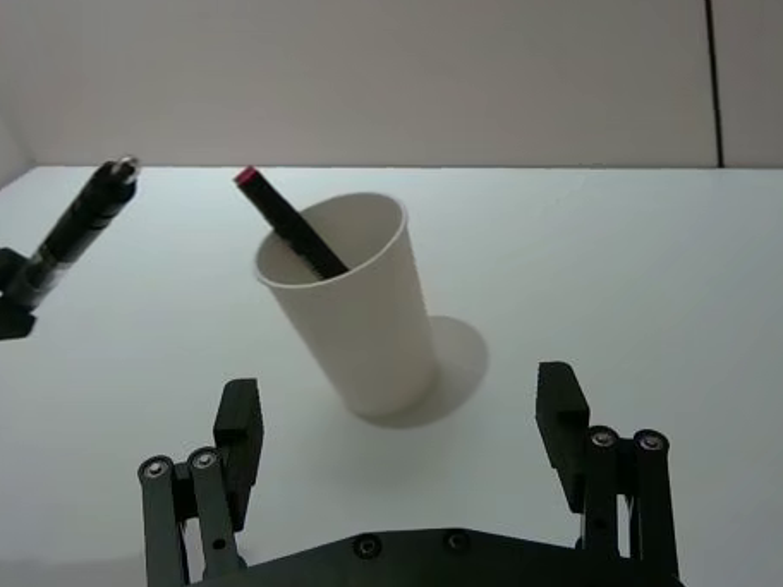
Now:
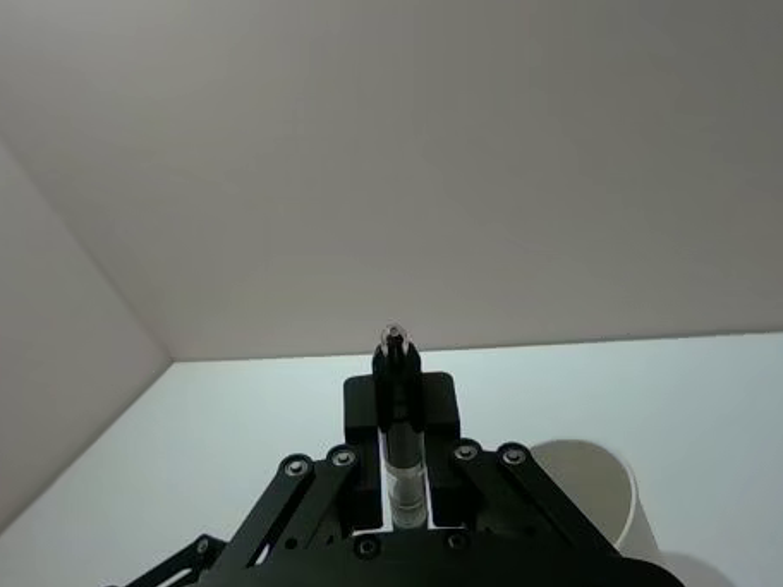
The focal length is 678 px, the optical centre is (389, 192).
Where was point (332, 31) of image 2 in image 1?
out of view
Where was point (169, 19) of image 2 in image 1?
out of view
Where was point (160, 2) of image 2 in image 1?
out of view
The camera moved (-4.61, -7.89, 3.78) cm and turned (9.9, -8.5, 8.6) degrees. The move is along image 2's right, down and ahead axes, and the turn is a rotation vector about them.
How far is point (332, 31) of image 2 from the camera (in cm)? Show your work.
In image 1: out of view, so can't triangulate
Depth ≈ 50.8 cm
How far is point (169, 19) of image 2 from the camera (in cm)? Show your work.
In image 1: out of view, so can't triangulate
Depth ≈ 56.1 cm
